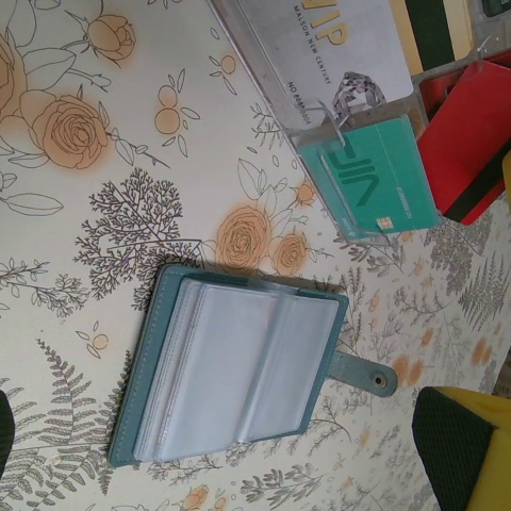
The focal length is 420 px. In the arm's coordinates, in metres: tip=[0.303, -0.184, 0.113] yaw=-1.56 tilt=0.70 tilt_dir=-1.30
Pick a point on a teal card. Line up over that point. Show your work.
Teal card: pixel (376, 186)
Spot straight below the gripper: (56, 289)
Gap right in the picture ≈ 0.174 m
Gap up in the picture ≈ 0.028 m
Picture right, in the arm's axes = (cos(yaw), sin(yaw)) = (cos(-1.56), sin(-1.56)) = (0.011, -1.000)
Picture up, in the arm's axes = (-sin(yaw), cos(yaw)) = (1.000, 0.011)
Move = gap right × picture right + gap up × picture up = 0.174 × (0.011, -1.000) + 0.028 × (1.000, 0.011) = (0.030, -0.174) m
Target = tip + move = (0.303, -0.184) + (0.030, -0.174) = (0.333, -0.358) m
Length of the move = √(0.030² + (-0.174)²) = 0.177 m
Already lined up (within 0.02 m)? 0.177 ≥ 0.02, so no
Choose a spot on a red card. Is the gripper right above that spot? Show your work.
Red card: pixel (477, 133)
Spot straight below the gripper: (56, 289)
Gap right in the picture ≈ 0.191 m
Gap up in the picture ≈ 0.058 m
Picture right, in the arm's axes = (cos(yaw), sin(yaw)) = (cos(-1.56), sin(-1.56)) = (0.011, -1.000)
Picture up, in the arm's axes = (-sin(yaw), cos(yaw)) = (1.000, 0.011)
Move = gap right × picture right + gap up × picture up = 0.191 × (0.011, -1.000) + 0.058 × (1.000, 0.011) = (0.060, -0.190) m
Target = tip + move = (0.303, -0.184) + (0.060, -0.190) = (0.363, -0.374) m
Length of the move = √(0.060² + (-0.190)²) = 0.199 m
Lined up (within 0.02 m)? 0.199 ≥ 0.02, so no
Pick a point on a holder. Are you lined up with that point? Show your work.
Holder: pixel (237, 373)
Spot straight below the gripper: (56, 289)
Gap right in the picture ≈ 0.088 m
Gap up in the picture ≈ -0.068 m
Picture right, in the arm's axes = (cos(yaw), sin(yaw)) = (cos(-1.56), sin(-1.56)) = (0.011, -1.000)
Picture up, in the arm's axes = (-sin(yaw), cos(yaw)) = (1.000, 0.011)
Move = gap right × picture right + gap up × picture up = 0.088 × (0.011, -1.000) + (-0.068) × (1.000, 0.011) = (-0.067, -0.089) m
Target = tip + move = (0.303, -0.184) + (-0.067, -0.089) = (0.236, -0.273) m
Length of the move = √((-0.067)² + (-0.089)²) = 0.111 m
Lined up (within 0.02 m)? 0.111 ≥ 0.02, so no
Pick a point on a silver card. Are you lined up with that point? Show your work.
Silver card: pixel (344, 43)
Spot straight below the gripper: (56, 289)
Gap right in the picture ≈ 0.115 m
Gap up in the picture ≈ 0.095 m
Picture right, in the arm's axes = (cos(yaw), sin(yaw)) = (cos(-1.56), sin(-1.56)) = (0.011, -1.000)
Picture up, in the arm's axes = (-sin(yaw), cos(yaw)) = (1.000, 0.011)
Move = gap right × picture right + gap up × picture up = 0.115 × (0.011, -1.000) + 0.095 × (1.000, 0.011) = (0.096, -0.114) m
Target = tip + move = (0.303, -0.184) + (0.096, -0.114) = (0.399, -0.298) m
Length of the move = √(0.096² + (-0.114)²) = 0.149 m
Lined up (within 0.02 m)? 0.149 ≥ 0.02, so no
